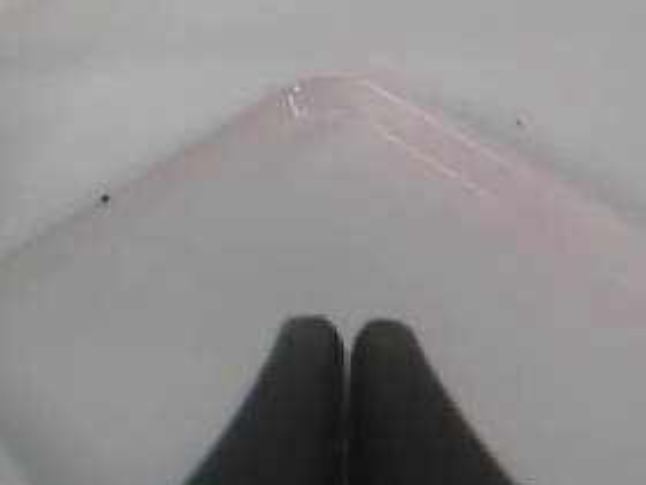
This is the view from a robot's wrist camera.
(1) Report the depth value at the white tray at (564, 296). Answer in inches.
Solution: around 13.1in
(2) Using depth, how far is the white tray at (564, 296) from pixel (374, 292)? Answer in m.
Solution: around 0.056m
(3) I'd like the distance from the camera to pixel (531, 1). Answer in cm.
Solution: around 45.1cm
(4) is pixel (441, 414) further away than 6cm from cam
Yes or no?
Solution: yes
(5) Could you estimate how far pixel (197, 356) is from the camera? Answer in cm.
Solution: around 33.8cm
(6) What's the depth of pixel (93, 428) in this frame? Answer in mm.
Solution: around 325mm
